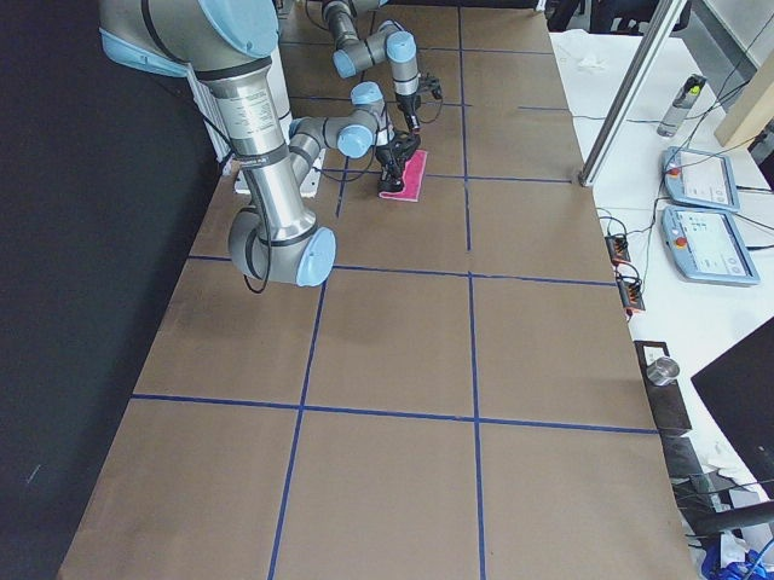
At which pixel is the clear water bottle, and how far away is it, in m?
(681, 104), 1.666 m
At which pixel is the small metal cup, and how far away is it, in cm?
(660, 371), 109.2 cm
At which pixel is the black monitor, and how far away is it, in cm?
(737, 386), 88.4 cm
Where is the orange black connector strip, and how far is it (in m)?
(630, 293), 1.285 m
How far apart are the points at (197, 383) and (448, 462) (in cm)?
60.7
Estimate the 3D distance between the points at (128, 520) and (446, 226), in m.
1.054
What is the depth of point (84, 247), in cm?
94.8
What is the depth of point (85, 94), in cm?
89.9
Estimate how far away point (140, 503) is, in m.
0.914
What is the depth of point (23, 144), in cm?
75.7
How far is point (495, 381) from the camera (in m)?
1.065
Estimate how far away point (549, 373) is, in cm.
107.7
